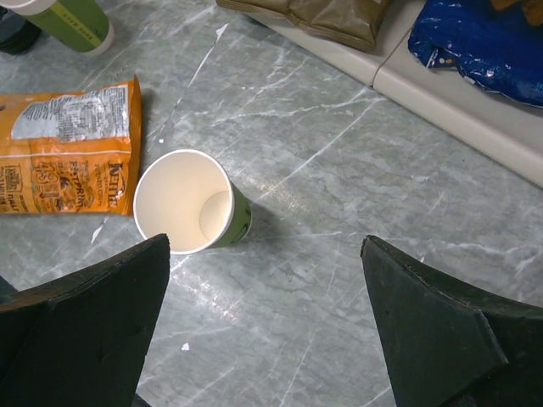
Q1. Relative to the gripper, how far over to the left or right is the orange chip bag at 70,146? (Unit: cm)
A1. 24.8 left

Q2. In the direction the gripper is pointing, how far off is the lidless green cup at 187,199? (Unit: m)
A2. 0.143

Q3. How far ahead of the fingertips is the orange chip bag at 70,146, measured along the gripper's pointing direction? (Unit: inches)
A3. 8.9

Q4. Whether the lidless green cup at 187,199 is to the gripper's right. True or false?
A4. false

